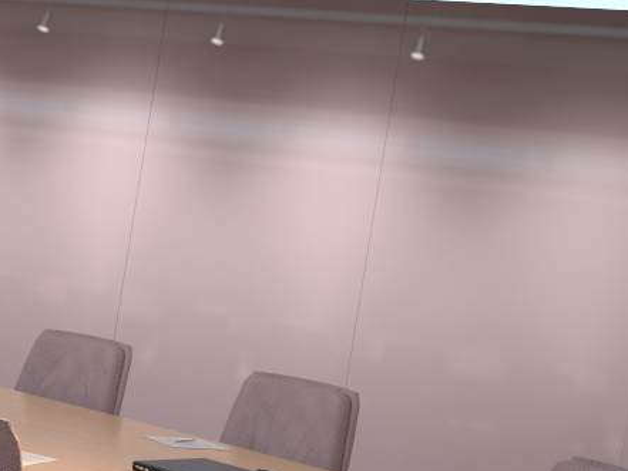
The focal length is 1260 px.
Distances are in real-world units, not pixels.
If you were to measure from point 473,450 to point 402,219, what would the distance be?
1.37 m

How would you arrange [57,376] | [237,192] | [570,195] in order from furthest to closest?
1. [237,192]
2. [570,195]
3. [57,376]

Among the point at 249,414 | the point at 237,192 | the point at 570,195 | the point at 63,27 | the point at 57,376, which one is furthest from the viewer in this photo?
the point at 63,27

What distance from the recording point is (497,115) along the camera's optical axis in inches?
287

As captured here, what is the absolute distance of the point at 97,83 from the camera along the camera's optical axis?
26.7ft

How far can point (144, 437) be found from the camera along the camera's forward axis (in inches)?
152

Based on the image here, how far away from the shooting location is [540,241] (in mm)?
7157

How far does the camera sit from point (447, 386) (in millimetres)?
7244

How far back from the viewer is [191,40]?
313 inches

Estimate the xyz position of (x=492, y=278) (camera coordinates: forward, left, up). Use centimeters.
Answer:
(722, -98, -24)

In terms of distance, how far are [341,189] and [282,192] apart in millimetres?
364

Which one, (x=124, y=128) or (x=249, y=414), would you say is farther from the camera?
(x=124, y=128)

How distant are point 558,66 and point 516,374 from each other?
1.72 m

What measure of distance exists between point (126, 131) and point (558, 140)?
2685 mm

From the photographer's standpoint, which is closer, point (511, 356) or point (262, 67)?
point (511, 356)

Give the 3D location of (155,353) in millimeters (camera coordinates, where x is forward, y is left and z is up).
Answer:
(7842, 987, -740)

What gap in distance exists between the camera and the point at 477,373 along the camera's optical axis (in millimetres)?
7199

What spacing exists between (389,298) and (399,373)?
1.44 feet

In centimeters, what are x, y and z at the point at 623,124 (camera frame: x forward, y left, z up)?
(708, -165, 59)

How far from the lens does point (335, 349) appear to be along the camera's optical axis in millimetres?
7473

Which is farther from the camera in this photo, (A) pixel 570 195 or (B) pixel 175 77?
(B) pixel 175 77

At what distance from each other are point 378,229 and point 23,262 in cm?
242

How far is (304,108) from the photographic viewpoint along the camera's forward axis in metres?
7.67
